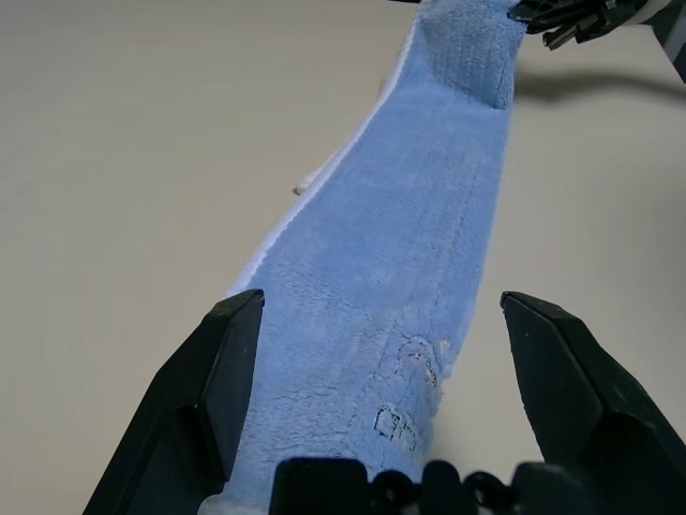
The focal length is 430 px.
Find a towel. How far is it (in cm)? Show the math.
Pixel: (368, 270)
Edges: (272, 232), (478, 282)
Apparent size = √((478 - 272)² + (282 - 232)²) = 212 px
True size ≈ 11.3 cm
Distance = focal length · true size / apparent size = 430 · 11.3 / 212 = 22.9 cm
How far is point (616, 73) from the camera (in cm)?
44.3
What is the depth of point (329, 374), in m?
0.172
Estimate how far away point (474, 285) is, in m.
0.221
